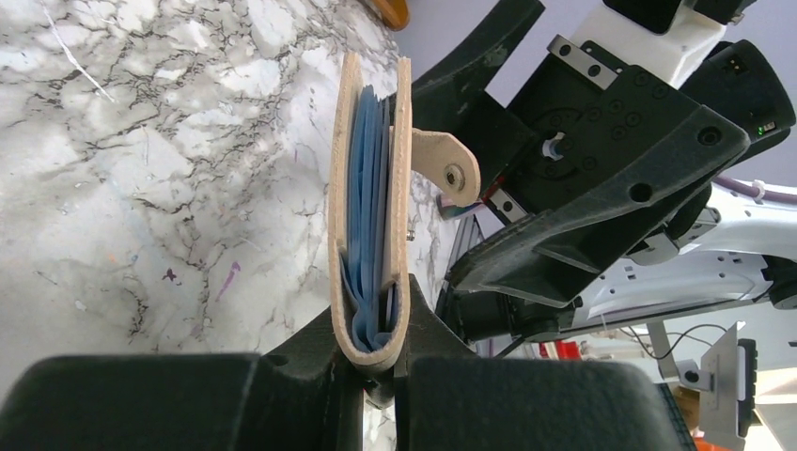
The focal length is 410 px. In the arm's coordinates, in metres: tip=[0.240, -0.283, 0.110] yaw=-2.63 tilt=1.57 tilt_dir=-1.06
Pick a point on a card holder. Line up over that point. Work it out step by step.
Card holder: pixel (341, 188)
Going straight down, the gripper lands at: (193, 338)
Offset right in the image: about -0.062 m (measured parallel to the ground, though from here the point appears right of the landing spot)
Offset up in the image: about -0.021 m (measured parallel to the ground, though from here the point appears above the landing spot)
Image right, in the arm's axes = (cos(yaw), sin(yaw)) = (cos(-2.63), sin(-2.63)) = (-0.872, -0.490)
Image up, in the arm's axes = (-sin(yaw), cos(yaw)) = (0.490, -0.872)
Move = offset right * image right + offset up * image up = -0.062 * (-0.872, -0.490) + (-0.021) * (0.490, -0.872) = (0.044, 0.049) m
Goal = tip + move = (0.240, -0.283) + (0.044, 0.049) = (0.284, -0.234) m
Distance to move = sqrt(0.044^2 + 0.049^2) = 0.066 m
Already lined up (within 0.02 m)? 0.066 >= 0.02, so no
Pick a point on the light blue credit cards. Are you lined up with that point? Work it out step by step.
Light blue credit cards: pixel (367, 179)
Going straight down, the gripper lands at: (193, 338)
Offset right in the image: about -0.058 m (measured parallel to the ground, though from here the point appears right of the landing spot)
Offset up in the image: about -0.018 m (measured parallel to the ground, though from here the point appears above the landing spot)
Image right, in the arm's axes = (cos(yaw), sin(yaw)) = (cos(-2.63), sin(-2.63)) = (-0.872, -0.490)
Image up, in the arm's axes = (-sin(yaw), cos(yaw)) = (0.490, -0.872)
Move = offset right * image right + offset up * image up = -0.058 * (-0.872, -0.490) + (-0.018) * (0.490, -0.872) = (0.042, 0.044) m
Goal = tip + move = (0.240, -0.283) + (0.042, 0.044) = (0.282, -0.239) m
Distance to move = sqrt(0.042^2 + 0.044^2) = 0.061 m
Lined up (within 0.02 m)? 0.061 >= 0.02, so no
